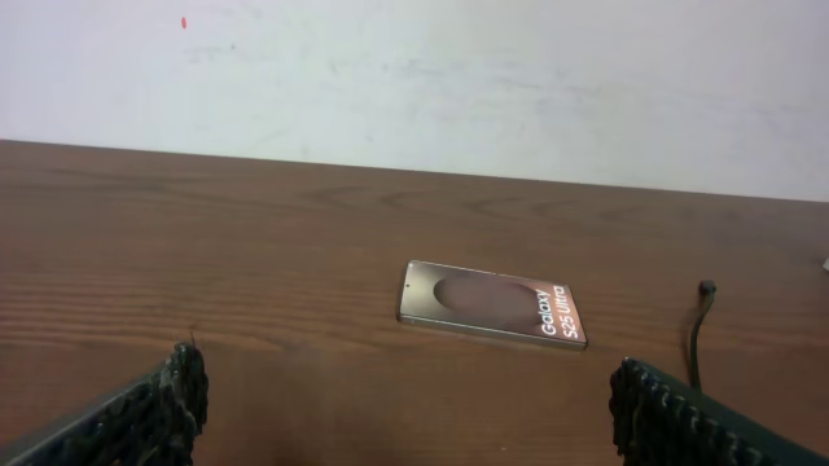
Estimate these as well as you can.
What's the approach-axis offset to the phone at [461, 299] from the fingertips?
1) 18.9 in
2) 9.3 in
2) 9.3 in
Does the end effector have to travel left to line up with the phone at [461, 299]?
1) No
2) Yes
1) No
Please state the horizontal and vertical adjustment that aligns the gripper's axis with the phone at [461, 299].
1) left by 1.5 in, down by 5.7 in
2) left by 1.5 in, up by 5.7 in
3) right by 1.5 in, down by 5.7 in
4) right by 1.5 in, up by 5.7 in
3) right by 1.5 in, down by 5.7 in
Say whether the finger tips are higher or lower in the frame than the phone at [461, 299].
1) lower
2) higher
1) lower
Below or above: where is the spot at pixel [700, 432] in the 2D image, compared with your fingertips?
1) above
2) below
2) below
